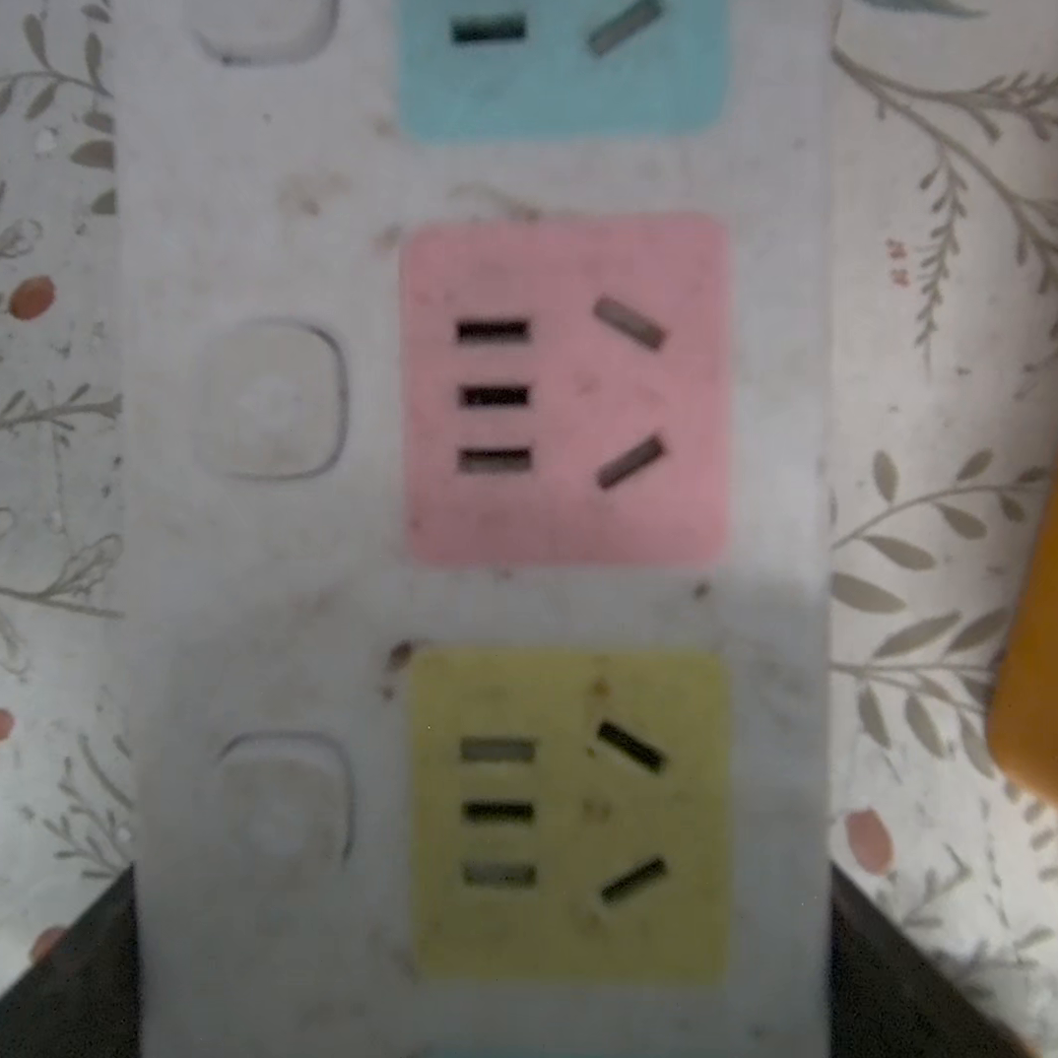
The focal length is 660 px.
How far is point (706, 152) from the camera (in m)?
0.07
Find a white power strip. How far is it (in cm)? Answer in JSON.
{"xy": [472, 133], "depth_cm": 6.9}
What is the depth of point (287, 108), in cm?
7.1
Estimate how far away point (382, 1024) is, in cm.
7.3
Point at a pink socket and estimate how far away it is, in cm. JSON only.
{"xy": [564, 322], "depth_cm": 6.9}
